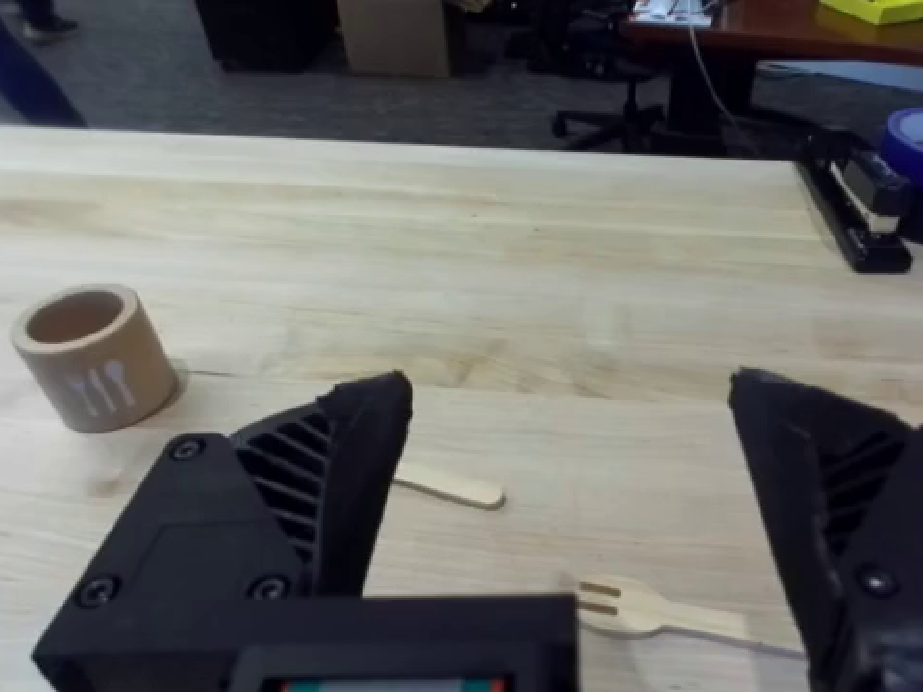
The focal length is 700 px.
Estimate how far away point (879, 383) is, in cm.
41.1
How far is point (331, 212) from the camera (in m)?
0.56
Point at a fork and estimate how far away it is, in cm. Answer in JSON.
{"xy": [623, 608], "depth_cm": 30.2}
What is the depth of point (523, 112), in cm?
284.8
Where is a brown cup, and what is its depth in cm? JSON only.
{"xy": [85, 339], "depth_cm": 34.8}
